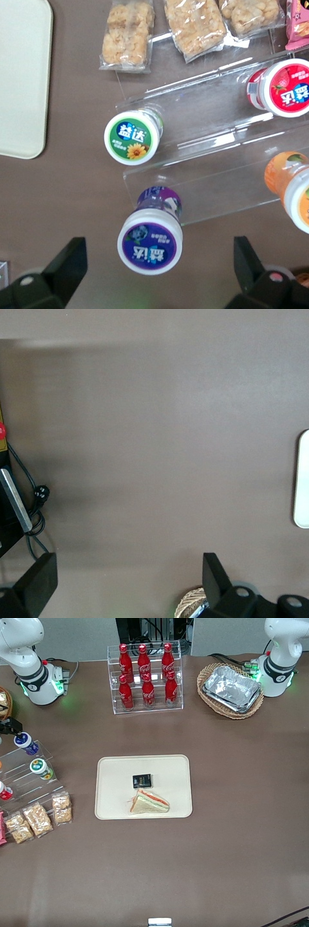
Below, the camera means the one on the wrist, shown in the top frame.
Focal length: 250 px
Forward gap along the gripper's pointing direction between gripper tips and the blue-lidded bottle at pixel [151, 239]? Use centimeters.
4.8
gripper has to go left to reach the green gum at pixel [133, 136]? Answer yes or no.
yes
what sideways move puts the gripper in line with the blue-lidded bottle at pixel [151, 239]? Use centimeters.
left by 1.3
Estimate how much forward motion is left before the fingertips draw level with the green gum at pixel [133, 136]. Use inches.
4.1
